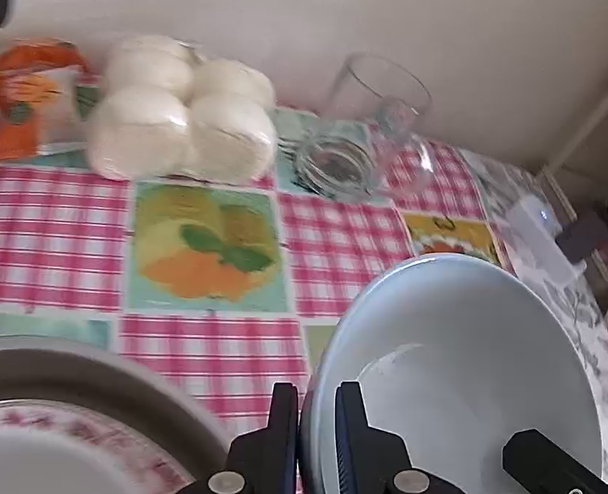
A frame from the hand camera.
Q: Give me the direct distance from the pale blue bowl at 460,363 to the grey plate at 34,363. Report lengths in millimeters. Just the number.
A: 194
Q: Would you say the pale blue bowl at 460,363 lies more than 200 mm from where the camera is? Answer yes or no.
A: no
Q: From the camera, how far is the grey plate at 34,363 (millimeters)? Just the number.
A: 188
Q: Determine the distance from the pink-patterned plate at 78,425 to pixel 550,43. Report lengths in millimeters. Just the number.
A: 629
Q: Could you figure out which of the pink-patterned plate at 78,425 and the orange packet at 34,98 is farther away?
A: orange packet
Q: how far away is pixel 249,56 from the camera in this shot
Report lengths in millimeters. Just the number.
A: 461
Q: is pixel 468,266 nearer to camera compared to pixel 317,0
Answer yes or no.
A: yes
